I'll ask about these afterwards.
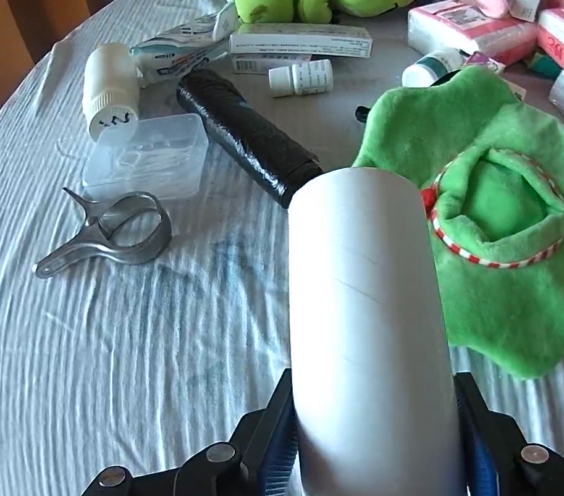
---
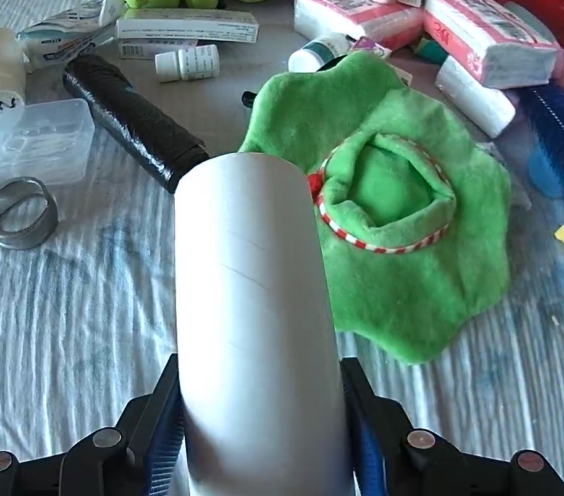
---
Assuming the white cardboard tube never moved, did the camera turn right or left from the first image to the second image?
right
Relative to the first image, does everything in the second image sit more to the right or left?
left
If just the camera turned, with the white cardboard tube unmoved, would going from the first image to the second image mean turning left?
no
